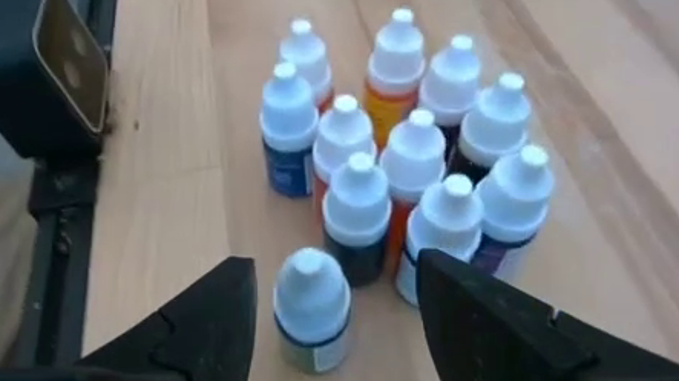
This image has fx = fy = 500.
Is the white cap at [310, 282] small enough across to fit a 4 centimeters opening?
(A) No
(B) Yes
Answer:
(B) Yes
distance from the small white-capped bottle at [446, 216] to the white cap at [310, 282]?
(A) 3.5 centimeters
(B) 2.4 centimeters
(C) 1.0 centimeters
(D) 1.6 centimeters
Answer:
(A) 3.5 centimeters
